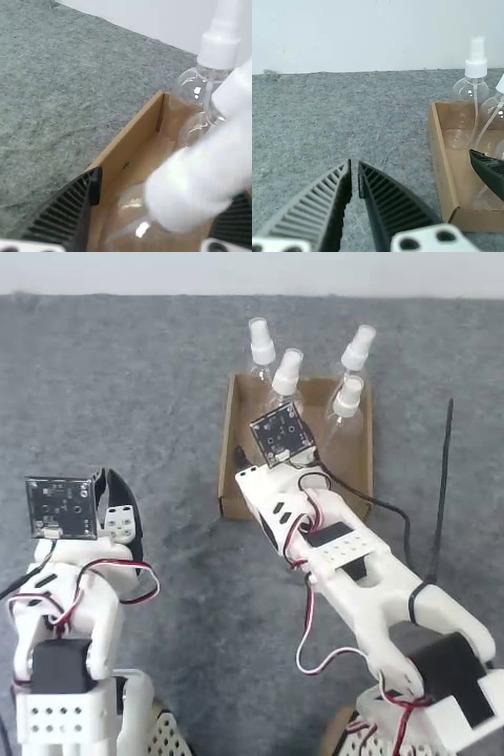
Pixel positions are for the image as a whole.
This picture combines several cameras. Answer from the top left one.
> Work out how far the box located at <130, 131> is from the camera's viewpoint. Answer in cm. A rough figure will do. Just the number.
19
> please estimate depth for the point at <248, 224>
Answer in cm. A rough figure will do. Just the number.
9
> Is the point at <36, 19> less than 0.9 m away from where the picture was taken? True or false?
true
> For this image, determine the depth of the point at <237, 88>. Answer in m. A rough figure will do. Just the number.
0.09
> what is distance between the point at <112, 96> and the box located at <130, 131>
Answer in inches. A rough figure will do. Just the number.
4
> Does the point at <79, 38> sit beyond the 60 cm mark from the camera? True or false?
false
